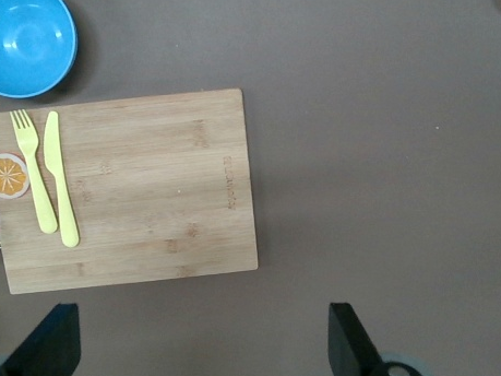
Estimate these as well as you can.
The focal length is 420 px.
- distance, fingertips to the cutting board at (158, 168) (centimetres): 38.2
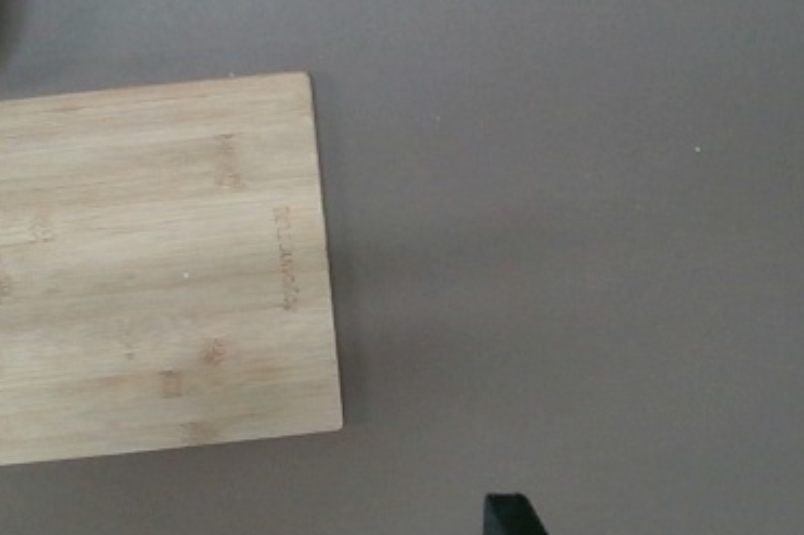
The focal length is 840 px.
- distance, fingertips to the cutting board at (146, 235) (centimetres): 38.4
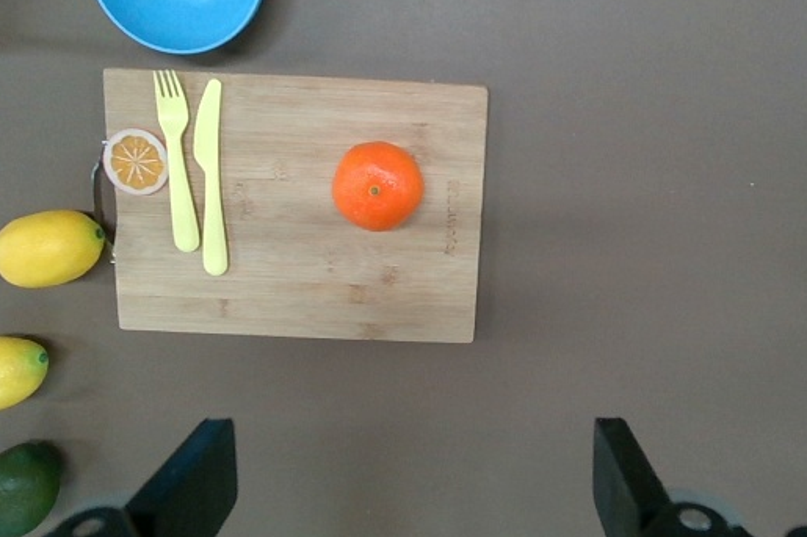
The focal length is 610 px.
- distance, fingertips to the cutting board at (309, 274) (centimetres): 40.9
